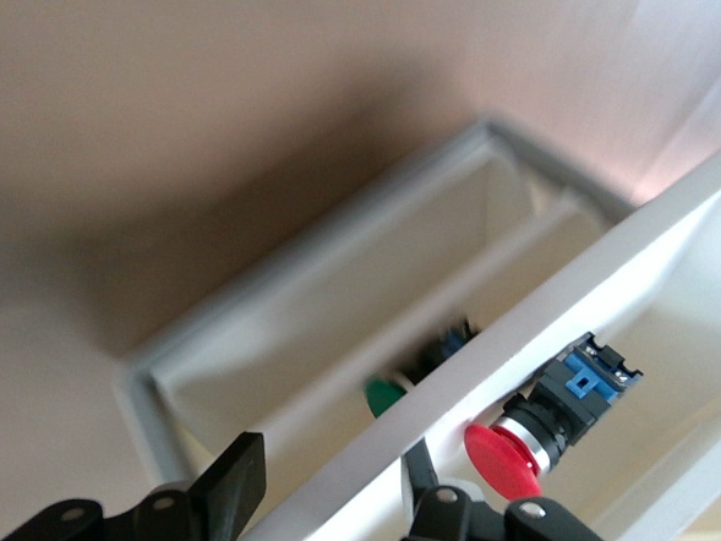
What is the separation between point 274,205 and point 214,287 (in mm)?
60

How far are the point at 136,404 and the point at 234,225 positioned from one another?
11.1 cm

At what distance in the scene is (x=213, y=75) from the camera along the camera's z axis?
0.621ft

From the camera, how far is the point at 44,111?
0.534ft

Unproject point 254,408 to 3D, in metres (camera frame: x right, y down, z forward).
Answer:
(-0.064, 0.083, 0.284)

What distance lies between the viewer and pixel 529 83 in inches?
12.48

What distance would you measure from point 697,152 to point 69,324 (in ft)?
2.530

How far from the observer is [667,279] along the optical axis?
0.242 m

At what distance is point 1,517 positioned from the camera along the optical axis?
297mm

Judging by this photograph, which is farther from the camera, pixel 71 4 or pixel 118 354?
pixel 118 354

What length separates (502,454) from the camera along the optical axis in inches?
7.01

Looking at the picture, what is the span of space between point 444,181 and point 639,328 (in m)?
0.135

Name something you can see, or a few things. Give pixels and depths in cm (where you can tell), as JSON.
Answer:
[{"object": "button", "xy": [504, 454], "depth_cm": 17.8}, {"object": "green cap", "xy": [384, 395]}]

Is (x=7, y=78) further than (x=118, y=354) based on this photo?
No

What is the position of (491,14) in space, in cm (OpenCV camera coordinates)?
(7.0, -13.8, 25.5)

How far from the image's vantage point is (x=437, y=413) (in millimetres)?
142

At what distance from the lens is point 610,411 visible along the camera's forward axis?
244 millimetres

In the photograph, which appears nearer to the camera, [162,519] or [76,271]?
[162,519]
